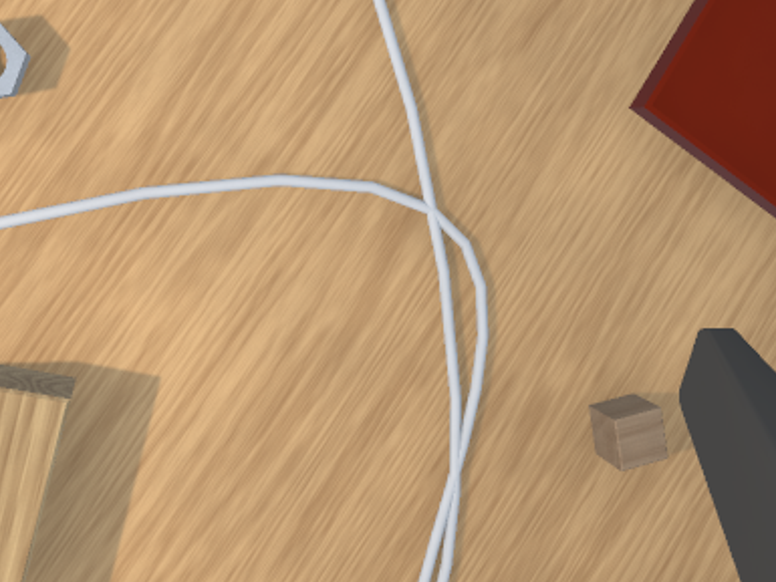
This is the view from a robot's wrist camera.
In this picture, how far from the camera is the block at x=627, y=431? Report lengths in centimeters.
34.6 cm
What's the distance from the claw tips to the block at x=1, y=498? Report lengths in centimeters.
21.6 cm
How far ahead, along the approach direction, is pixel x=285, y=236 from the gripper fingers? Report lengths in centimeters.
17.7 cm
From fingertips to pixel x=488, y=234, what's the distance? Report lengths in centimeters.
24.6 cm
